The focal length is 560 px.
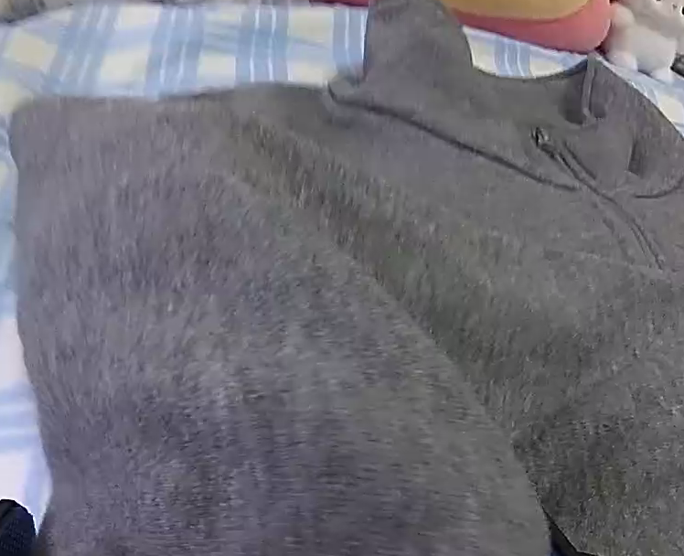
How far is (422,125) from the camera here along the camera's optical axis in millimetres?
221

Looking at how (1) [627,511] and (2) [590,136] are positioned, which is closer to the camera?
(1) [627,511]

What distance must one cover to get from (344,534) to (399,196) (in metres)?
0.117

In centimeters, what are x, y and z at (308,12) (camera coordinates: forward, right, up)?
(34.6, -1.7, 17.8)

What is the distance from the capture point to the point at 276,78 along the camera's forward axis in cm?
29.4

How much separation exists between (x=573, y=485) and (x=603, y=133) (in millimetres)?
219

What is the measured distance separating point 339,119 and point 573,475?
164 millimetres

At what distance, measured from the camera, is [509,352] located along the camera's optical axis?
0.464 feet

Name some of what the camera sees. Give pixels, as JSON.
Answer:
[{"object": "grey fleece pullover", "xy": [342, 283]}]

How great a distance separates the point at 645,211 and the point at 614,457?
142 millimetres

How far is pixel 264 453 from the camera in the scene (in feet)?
0.280

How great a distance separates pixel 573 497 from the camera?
11.9 centimetres

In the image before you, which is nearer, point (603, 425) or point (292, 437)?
point (292, 437)

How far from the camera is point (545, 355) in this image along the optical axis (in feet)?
0.468

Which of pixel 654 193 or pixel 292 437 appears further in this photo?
pixel 654 193

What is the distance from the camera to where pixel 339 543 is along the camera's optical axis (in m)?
0.077

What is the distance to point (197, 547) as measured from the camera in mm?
77

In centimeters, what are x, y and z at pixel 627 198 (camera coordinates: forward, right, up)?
(22.9, 13.0, 3.8)
